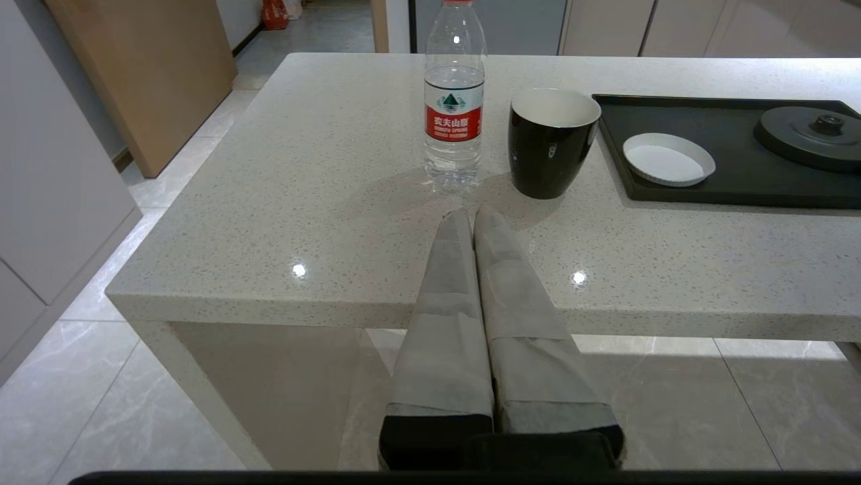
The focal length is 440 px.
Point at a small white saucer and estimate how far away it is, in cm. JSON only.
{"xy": [668, 159], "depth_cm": 53.2}
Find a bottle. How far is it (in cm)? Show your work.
Position in the image: (455, 52)
Endpoints: (425, 91), (483, 93)
Apparent span = sqrt((483 - 425)^2 + (93 - 91)^2) = 58 px
Physical span ≈ 5.8 cm
Depth = focal length * physical span / apparent span = 440 * 5.8 / 58 = 44.0 cm
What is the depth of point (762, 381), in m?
1.17
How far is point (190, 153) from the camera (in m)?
2.03
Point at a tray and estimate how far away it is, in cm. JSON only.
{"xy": [757, 179], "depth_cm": 51.0}
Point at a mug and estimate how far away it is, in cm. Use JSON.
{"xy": [563, 147], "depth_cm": 42.8}
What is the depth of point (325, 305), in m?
0.37
